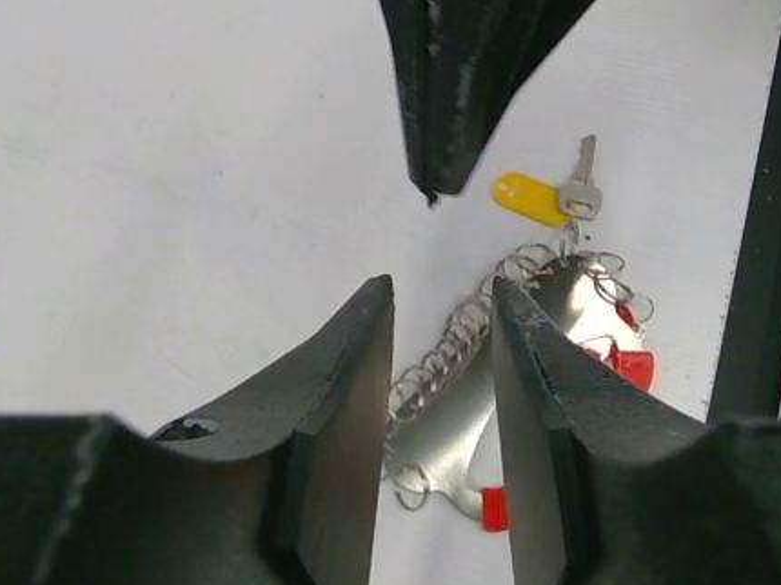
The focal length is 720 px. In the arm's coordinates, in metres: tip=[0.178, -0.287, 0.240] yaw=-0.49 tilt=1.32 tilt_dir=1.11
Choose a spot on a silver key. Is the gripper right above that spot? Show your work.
Silver key: at (582, 198)
Spot straight below the gripper: (495, 435)
Offset right in the picture ≈ 0.052 m
Offset up in the picture ≈ 0.126 m
Picture right, in the arm's axes = (cos(yaw), sin(yaw)) = (cos(-0.49), sin(-0.49)) = (0.882, -0.471)
Picture up, in the arm's axes = (-sin(yaw), cos(yaw)) = (0.471, 0.882)
Move = offset right × picture right + offset up × picture up = 0.052 × (0.882, -0.471) + 0.126 × (0.471, 0.882) = (0.105, 0.087) m
Goal = tip + move = (0.178, -0.287) + (0.105, 0.087) = (0.283, -0.200) m
Distance to move = √(0.105² + 0.087²) = 0.136 m
Lined up (within 0.02 m)? 0.136 ≥ 0.02, so no
